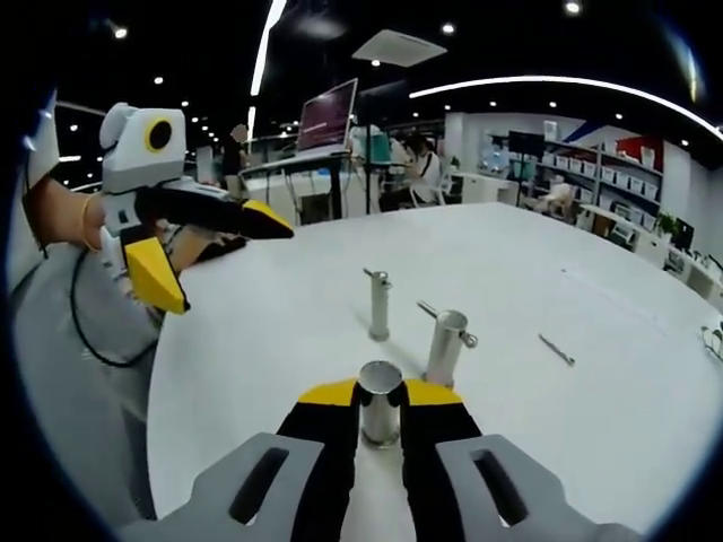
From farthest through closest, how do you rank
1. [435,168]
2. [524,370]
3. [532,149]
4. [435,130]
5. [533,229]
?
[435,130] → [532,149] → [435,168] → [533,229] → [524,370]

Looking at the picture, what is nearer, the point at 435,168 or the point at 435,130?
the point at 435,168

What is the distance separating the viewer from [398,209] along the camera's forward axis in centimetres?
233.5

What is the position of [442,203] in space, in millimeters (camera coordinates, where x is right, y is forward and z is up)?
(685, 2239, 715)

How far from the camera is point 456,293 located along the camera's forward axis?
11.00 inches

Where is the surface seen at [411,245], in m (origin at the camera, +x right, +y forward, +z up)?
(0.069, 0.426, 0.055)

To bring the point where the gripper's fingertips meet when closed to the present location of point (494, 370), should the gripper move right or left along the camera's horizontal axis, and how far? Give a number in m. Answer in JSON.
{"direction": "right", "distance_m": 0.096}

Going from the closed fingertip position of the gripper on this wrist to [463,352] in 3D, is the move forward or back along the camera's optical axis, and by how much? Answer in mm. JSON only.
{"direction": "forward", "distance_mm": 65}

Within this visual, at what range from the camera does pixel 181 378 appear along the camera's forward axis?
14.6 centimetres

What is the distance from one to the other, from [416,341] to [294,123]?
5764mm

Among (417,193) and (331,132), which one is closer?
(331,132)

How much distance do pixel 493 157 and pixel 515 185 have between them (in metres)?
1.357

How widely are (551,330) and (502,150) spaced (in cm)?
507.8

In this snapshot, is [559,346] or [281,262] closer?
[559,346]

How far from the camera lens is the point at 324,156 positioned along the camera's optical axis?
56.4 centimetres

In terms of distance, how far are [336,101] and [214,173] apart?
4530 mm

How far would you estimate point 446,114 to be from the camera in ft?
15.946

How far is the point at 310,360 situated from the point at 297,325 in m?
0.051

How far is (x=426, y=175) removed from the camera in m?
2.120

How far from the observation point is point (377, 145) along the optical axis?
1.708 metres

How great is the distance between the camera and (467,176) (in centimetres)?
309.1

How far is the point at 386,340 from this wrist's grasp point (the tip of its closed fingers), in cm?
8.5

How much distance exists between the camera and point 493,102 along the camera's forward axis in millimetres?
3958

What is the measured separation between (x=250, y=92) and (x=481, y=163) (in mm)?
4961

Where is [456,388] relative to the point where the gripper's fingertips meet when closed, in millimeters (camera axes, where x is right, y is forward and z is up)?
(58, 31, -22)

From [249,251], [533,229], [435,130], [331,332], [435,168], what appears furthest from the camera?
[435,130]

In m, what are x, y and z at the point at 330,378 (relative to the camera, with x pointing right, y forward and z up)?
(-0.033, 0.170, -0.079)
